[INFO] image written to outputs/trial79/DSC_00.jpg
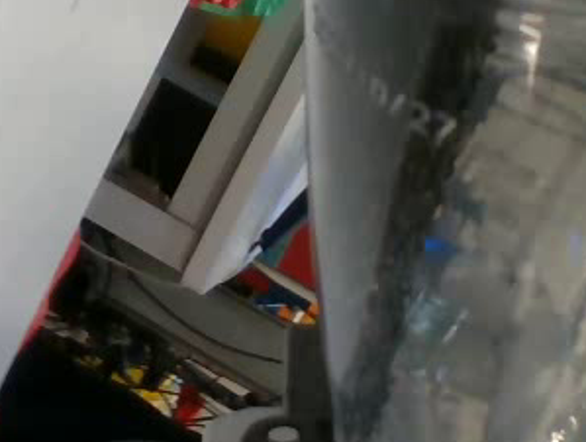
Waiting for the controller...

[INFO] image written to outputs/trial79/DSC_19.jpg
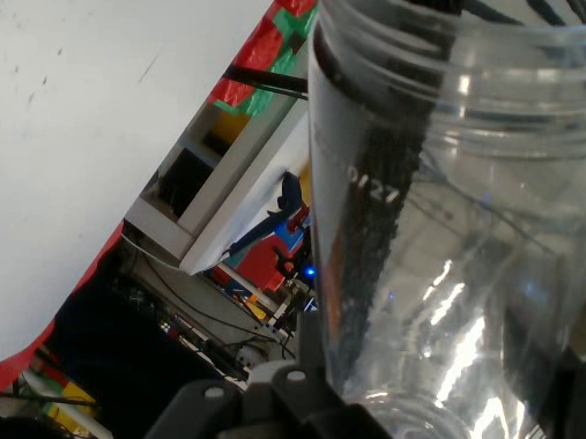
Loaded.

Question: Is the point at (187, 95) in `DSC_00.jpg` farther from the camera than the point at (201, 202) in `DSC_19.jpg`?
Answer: yes

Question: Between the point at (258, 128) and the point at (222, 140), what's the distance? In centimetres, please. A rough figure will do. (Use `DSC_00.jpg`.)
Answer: 4

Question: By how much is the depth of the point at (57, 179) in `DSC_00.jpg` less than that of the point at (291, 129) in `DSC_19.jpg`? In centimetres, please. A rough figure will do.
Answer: 57

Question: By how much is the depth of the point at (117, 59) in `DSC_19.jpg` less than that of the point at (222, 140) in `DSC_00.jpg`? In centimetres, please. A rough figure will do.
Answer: 69

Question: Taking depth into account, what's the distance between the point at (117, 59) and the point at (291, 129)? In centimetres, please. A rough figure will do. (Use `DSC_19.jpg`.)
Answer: 75

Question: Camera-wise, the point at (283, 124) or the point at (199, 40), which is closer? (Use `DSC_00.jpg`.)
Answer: point at (283, 124)

